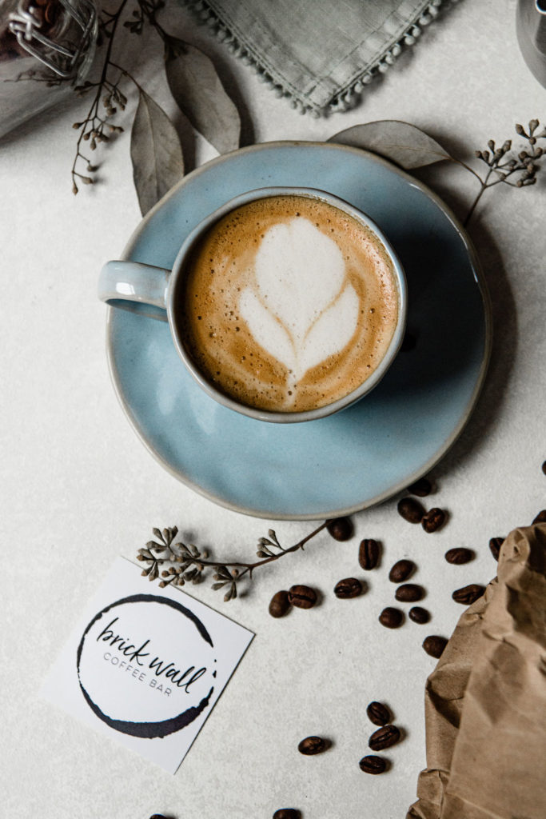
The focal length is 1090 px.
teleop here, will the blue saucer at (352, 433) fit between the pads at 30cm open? yes
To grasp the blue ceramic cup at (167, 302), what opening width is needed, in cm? approximately 7.9cm
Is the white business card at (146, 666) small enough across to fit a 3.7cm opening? no
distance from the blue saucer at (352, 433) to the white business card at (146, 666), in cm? approximately 13.5cm
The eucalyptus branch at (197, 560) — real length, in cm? approximately 8.1cm
